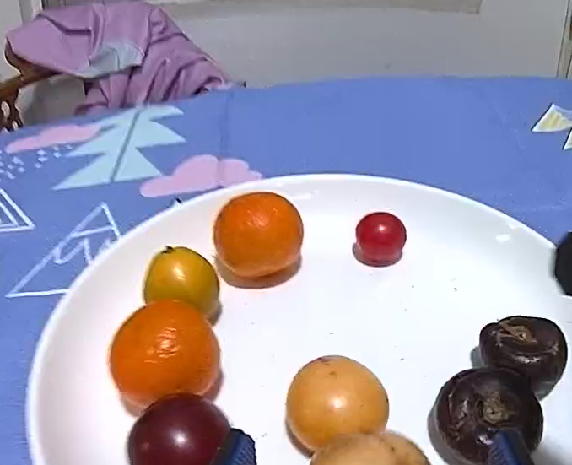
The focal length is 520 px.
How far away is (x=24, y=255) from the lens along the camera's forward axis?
1.052ft

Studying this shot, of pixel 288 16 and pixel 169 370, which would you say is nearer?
pixel 169 370

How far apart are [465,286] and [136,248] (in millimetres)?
175

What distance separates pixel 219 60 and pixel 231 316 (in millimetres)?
1133

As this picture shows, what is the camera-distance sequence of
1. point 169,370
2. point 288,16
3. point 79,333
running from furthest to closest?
1. point 288,16
2. point 79,333
3. point 169,370

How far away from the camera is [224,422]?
0.170 metres

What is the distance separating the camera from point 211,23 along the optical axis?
4.022 ft

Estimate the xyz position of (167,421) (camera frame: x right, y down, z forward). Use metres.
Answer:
(-0.041, 0.061, 0.161)

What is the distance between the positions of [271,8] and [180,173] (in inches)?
38.83

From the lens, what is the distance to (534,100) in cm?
50.2

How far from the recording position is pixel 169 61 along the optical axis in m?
0.921

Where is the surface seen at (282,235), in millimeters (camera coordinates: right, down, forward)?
(-2, 1, 258)

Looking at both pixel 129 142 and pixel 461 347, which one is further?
pixel 129 142

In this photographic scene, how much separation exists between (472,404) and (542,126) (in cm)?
37.3

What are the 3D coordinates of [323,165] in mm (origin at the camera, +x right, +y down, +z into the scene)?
(27, -50, 384)

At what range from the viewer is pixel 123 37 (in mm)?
929

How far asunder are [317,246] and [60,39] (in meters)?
0.895

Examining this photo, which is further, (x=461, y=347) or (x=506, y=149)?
(x=506, y=149)

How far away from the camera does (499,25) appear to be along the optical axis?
4.183 feet

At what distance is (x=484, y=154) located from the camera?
403 mm

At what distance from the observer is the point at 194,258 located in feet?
0.779

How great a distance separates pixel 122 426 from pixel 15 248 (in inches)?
7.42

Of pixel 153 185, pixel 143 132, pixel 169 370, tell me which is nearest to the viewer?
pixel 169 370
